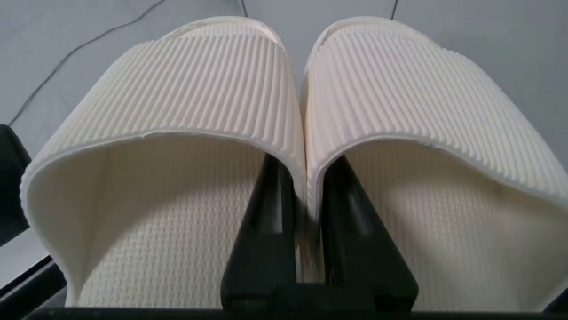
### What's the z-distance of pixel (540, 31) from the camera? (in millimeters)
205

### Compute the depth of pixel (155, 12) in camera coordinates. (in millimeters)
1068

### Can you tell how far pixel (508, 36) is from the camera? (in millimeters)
222

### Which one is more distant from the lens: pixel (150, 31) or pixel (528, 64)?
pixel (150, 31)

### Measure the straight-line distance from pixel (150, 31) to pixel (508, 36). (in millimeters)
1099

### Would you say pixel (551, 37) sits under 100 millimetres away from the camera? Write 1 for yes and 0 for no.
0

